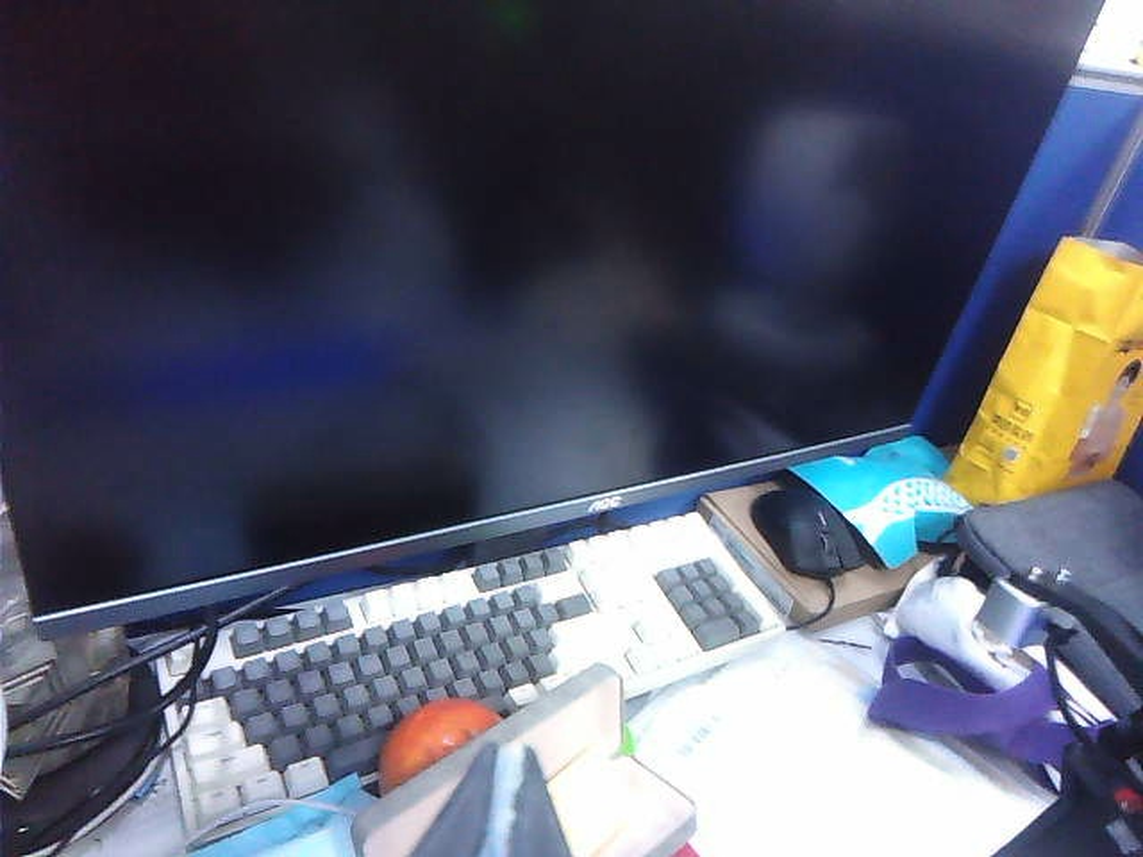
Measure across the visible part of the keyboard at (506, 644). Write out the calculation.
Real size: about 42.7 cm
Edges: (185, 736), (745, 576)
Size in the image = sqrt((745 - 185)^2 + (736 - 576)^2) = 582 px
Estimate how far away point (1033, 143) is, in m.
0.538
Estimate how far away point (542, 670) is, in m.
0.569
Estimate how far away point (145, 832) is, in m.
0.468
